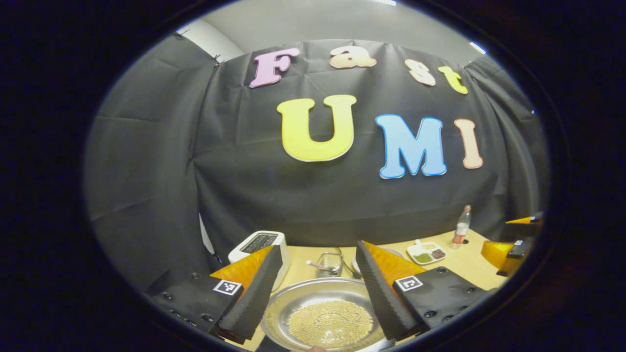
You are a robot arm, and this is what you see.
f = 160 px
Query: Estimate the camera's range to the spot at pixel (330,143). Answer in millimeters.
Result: Roughly 597 mm.
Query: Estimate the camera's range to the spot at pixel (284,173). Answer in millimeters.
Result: Roughly 640 mm.
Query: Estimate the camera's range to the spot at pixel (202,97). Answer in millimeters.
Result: Roughly 594 mm.
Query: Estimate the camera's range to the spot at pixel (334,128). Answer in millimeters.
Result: Roughly 601 mm.
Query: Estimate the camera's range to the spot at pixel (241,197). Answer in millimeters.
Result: Roughly 674 mm.
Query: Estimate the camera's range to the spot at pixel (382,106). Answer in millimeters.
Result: Roughly 548 mm.
